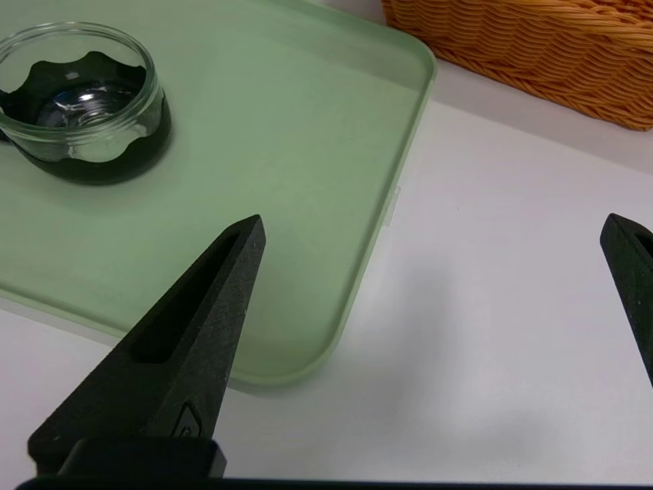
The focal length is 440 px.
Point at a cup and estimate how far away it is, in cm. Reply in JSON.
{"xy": [64, 89], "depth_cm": 23.8}
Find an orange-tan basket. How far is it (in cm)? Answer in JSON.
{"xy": [632, 60], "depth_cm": 27.3}
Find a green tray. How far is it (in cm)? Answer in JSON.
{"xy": [297, 82], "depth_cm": 30.4}
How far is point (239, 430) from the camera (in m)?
0.198
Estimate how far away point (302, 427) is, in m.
0.203
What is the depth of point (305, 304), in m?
0.230
